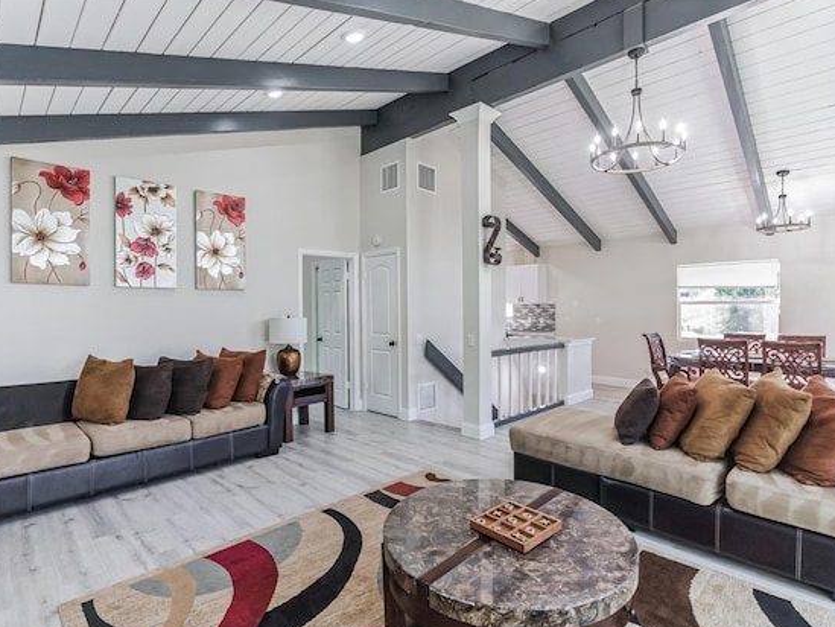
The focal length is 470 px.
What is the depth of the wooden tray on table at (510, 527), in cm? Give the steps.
Opposite edges: (470, 519), (562, 526)
Physical size ≈ 35.7 cm
Apparent size = sqrt((562 - 470)^2 + (526 - 519)^2) = 92 px
Depth = focal length * physical size / apparent size = 470 * 35.7 / 92 = 182.4 cm
